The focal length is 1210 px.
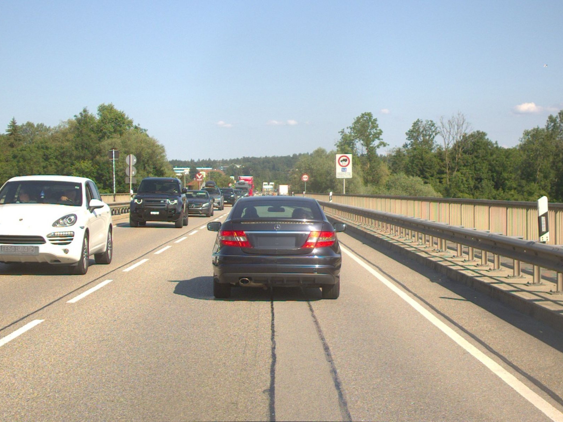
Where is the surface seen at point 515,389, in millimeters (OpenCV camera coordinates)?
(1721, 1307, 8892)

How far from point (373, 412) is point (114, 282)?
35.1 ft

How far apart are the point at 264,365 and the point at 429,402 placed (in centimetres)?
199

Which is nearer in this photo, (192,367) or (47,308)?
(192,367)

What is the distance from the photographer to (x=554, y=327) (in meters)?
12.8

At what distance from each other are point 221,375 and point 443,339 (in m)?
3.05

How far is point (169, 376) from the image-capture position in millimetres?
9399

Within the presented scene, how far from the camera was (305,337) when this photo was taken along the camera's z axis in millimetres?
11783

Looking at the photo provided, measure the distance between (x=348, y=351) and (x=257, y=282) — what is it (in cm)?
427

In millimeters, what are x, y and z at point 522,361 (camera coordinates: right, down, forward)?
(2087, 1297, 10456)

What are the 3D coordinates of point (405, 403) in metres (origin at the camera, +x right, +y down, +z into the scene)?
(0.86, 1.32, 8.35)

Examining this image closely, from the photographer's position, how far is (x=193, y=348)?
36.1 feet

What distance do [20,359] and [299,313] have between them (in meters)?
4.54

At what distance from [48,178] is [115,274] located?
3133mm

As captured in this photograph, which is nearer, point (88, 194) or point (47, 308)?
point (47, 308)

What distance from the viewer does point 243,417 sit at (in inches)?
306

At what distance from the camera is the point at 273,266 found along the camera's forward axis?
14.8 m

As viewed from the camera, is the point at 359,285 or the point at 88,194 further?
the point at 88,194

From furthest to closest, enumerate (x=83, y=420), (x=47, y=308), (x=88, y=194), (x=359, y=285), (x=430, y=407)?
(x=88, y=194) > (x=359, y=285) > (x=47, y=308) > (x=430, y=407) > (x=83, y=420)

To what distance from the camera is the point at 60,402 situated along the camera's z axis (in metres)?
8.29

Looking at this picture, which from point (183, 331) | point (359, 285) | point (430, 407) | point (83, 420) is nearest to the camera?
point (83, 420)

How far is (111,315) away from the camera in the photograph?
44.9 ft

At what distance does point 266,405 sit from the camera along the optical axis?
8196 millimetres
